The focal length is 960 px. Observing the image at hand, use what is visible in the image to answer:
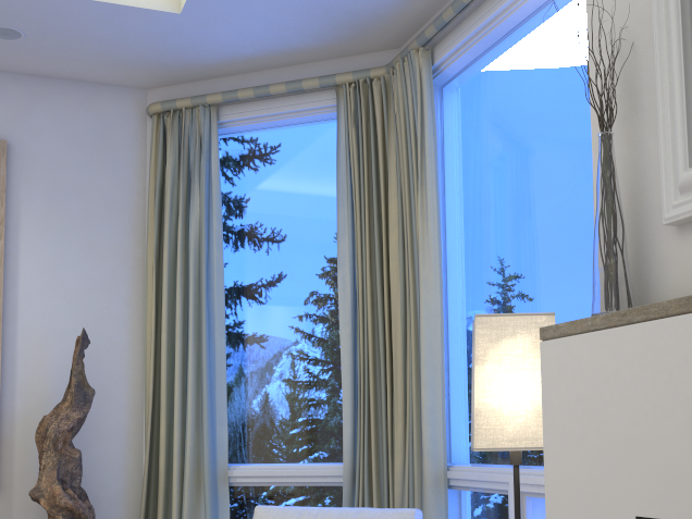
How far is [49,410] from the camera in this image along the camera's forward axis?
4090mm

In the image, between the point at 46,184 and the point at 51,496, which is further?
the point at 46,184

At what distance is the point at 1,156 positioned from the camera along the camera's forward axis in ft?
13.7

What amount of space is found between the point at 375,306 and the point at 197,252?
2.75ft

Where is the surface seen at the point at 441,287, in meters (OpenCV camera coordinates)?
(0.34, 0.10, 3.47)

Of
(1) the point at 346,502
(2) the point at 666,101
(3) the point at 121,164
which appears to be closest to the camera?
(2) the point at 666,101

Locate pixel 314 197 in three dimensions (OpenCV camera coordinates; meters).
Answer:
(-0.13, -0.26, 4.13)

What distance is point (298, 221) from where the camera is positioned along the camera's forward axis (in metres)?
4.14

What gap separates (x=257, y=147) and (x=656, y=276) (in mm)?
2789

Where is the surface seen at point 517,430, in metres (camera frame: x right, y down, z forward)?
(0.39, 0.39, 2.17)

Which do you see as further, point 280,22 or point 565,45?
point 280,22

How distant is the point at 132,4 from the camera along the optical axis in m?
3.65

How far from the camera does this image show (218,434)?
13.2 feet

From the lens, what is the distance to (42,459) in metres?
3.87

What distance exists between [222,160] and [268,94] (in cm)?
40

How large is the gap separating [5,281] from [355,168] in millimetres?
1536

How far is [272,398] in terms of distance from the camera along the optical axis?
4059mm

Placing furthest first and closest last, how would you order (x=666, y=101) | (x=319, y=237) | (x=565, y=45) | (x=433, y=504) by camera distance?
1. (x=319, y=237)
2. (x=433, y=504)
3. (x=565, y=45)
4. (x=666, y=101)

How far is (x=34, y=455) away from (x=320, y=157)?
1719 millimetres

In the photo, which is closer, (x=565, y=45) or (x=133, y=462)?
(x=565, y=45)

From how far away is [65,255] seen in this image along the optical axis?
13.9 feet

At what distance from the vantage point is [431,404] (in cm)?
341

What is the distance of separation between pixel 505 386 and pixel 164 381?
2.23 m
